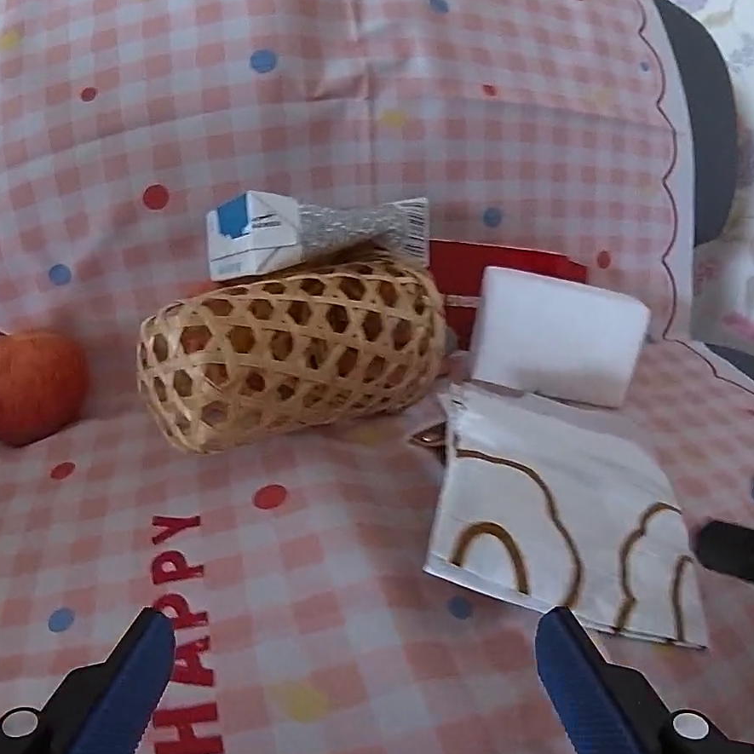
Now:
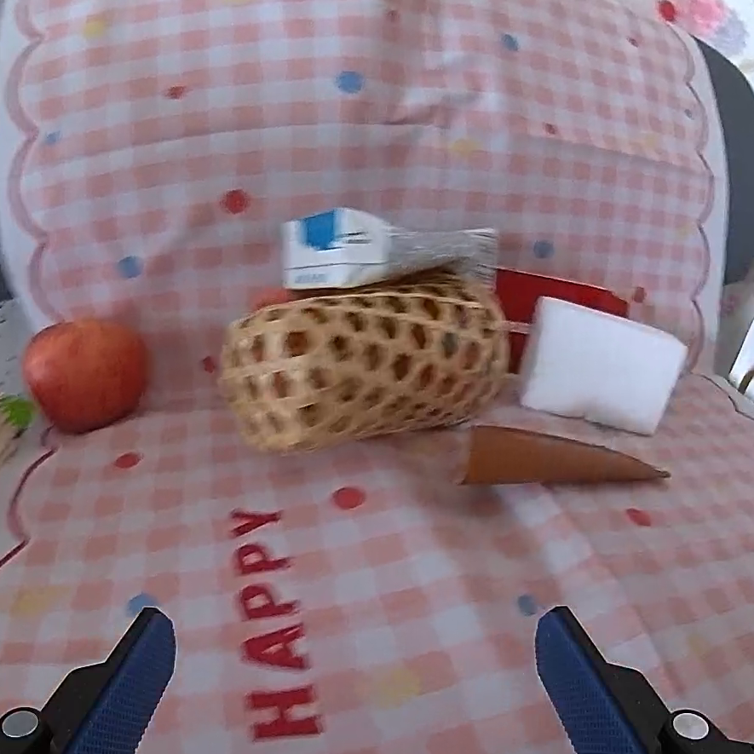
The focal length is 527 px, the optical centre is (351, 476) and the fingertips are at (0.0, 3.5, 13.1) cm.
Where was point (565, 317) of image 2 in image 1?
[511, 286]
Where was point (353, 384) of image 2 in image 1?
[261, 376]
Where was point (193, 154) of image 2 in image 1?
[110, 154]
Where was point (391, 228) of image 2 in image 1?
[303, 207]
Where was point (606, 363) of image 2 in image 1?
[559, 332]
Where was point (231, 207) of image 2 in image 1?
[152, 203]
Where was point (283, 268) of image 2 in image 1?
[208, 260]
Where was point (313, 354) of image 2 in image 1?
[212, 348]
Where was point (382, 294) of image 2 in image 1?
[298, 277]
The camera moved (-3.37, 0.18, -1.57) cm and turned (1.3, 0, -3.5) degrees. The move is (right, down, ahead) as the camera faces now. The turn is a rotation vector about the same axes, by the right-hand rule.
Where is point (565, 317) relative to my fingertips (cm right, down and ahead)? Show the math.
Match in image 1: (511, 286)
Lens distortion: too large to triangulate
Depth by eye: about 28.3 cm
Right of the camera: about 12.6 cm
Down from the camera: about -9.4 cm
Offset = (right, down, depth) - fingertips = (12.6, -9.4, 28.3) - (0.0, 3.5, 13.1) = (12.6, -12.9, 15.2) cm
Would closing now pinch that exact spot? no
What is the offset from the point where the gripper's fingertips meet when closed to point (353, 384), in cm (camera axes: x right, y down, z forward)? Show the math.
Match in image 1: (261, 376)
Lens distortion: small
Without the rotation = (261, 376) rotated by (-1.3, 0, 3.5) degrees = (267, 383)
Parallax in x = 267 - 353 = -86 px
Pixels from centre = 267 - 351 = -84 px
Depth = (focal length * move right - pixels from centre * move ahead) / parallax = (527 * (-3.37) - (-84) * (-1.57)) / (-86) = (-1775.99 - 131.88) / (-86) = -1907.87 / (-86) = 22.2 cm
Right of the camera = (x - centre x) * depth / focal length = (353 - 351) * 22.2 / 527 = 0.1 cm
Down from the camera = (y - centre y) * depth / focal length = (384 - 476) * 22.2 / 527 = -3.9 cm
Offset = (right, down, depth) - fingertips = (0.1, -3.9, 22.2) - (0.0, 3.5, 13.1) = (0.1, -7.4, 9.1) cm
Would closing now pinch that exact spot? no
